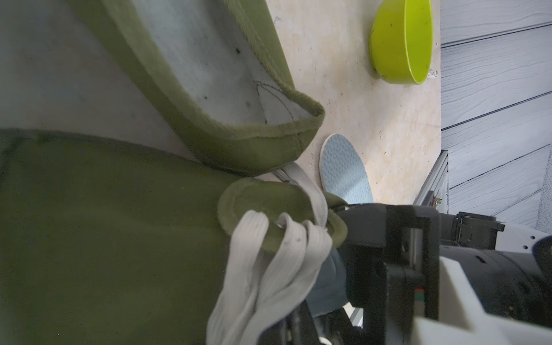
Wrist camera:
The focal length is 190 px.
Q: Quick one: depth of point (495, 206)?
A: approx. 0.659 m
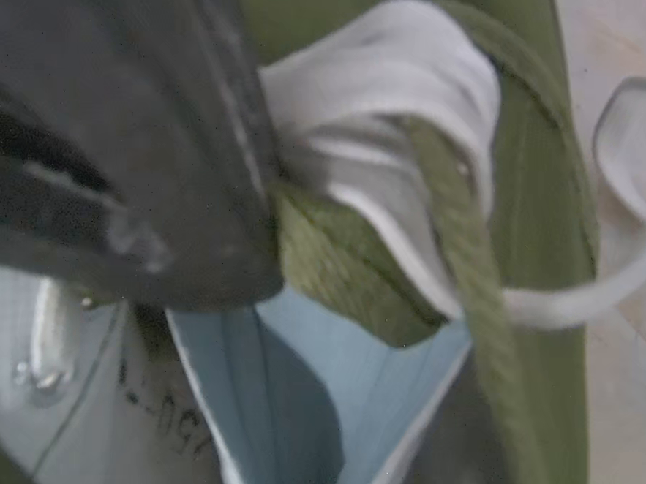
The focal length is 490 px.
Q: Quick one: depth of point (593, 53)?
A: approx. 0.144 m
